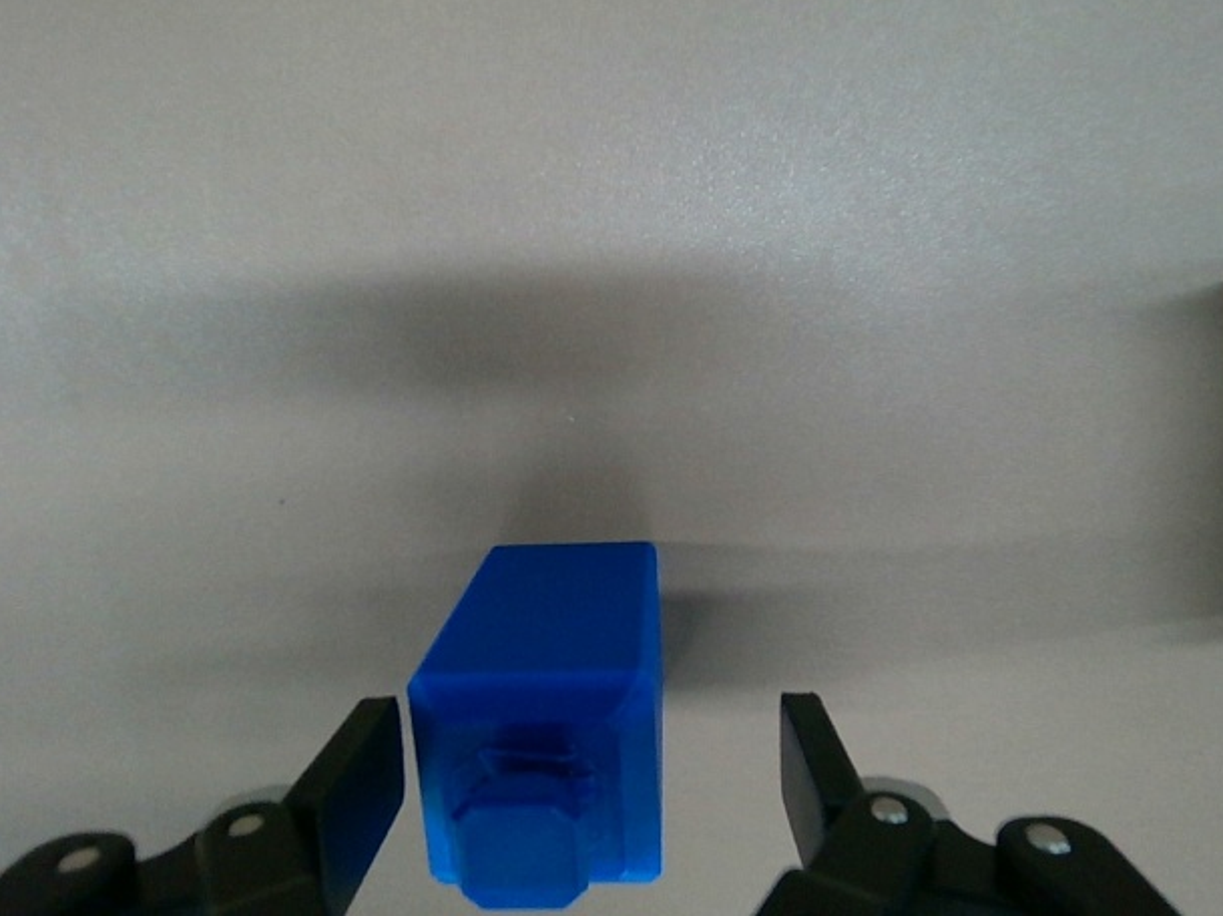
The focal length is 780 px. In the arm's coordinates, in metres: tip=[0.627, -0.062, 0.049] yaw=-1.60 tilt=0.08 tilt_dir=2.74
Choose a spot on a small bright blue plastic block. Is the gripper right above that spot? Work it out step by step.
Small bright blue plastic block: at (541, 712)
Going straight down, the gripper lands at: (597, 700)
Error right in the picture: about -0.009 m
Error up in the picture: about 0.007 m
Picture right, in the arm's axes = (cos(yaw), sin(yaw)) = (cos(-1.60), sin(-1.60)) = (-0.029, -1.000)
Picture up, in the arm's axes = (-sin(yaw), cos(yaw)) = (1.000, -0.029)
Move = error right * picture right + error up * picture up = -0.009 * (-0.029, -1.000) + 0.007 * (1.000, -0.029) = (0.007, 0.009) m
Target = tip + move = (0.627, -0.062) + (0.007, 0.009) = (0.634, -0.053) m
Distance to move = sqrt(0.007^2 + 0.009^2) = 0.011 m
Lined up (within 0.02 m)? 0.011 < 0.02, so yes
